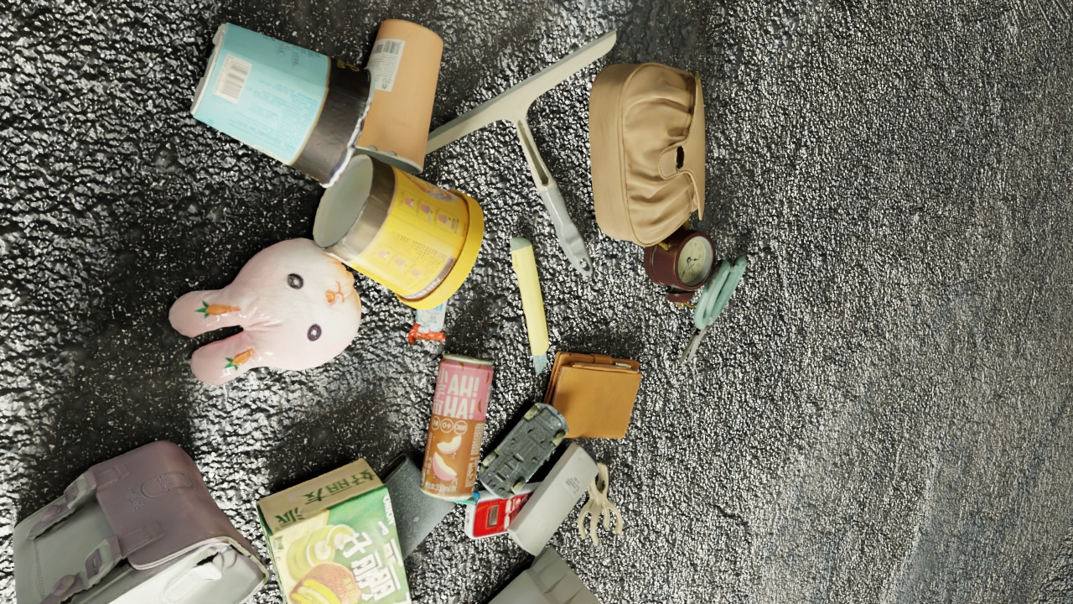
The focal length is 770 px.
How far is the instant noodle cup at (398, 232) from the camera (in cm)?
69.8
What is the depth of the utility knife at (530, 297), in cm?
87.2
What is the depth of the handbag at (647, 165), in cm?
87.7
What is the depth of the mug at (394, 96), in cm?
70.0
